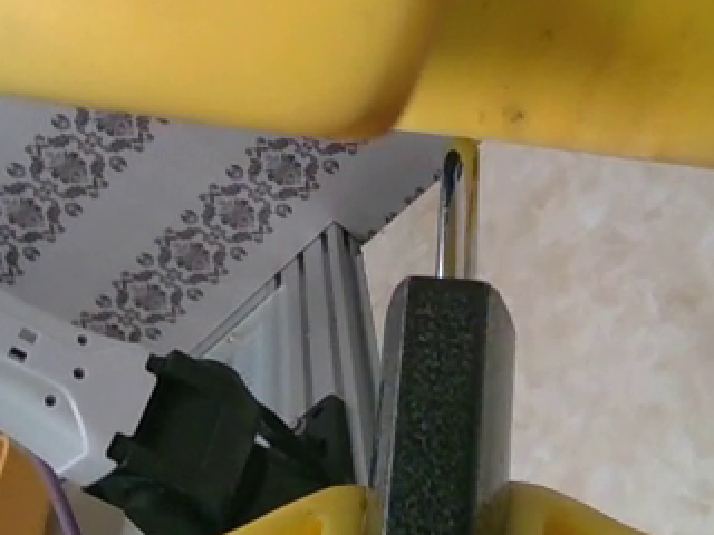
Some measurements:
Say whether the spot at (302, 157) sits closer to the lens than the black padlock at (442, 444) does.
Nope

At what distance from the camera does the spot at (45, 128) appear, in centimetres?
71.9

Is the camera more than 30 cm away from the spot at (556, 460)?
Yep

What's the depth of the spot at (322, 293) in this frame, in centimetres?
72.4

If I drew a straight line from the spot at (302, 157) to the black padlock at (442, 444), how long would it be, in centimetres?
68.7

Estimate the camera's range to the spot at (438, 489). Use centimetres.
7.6

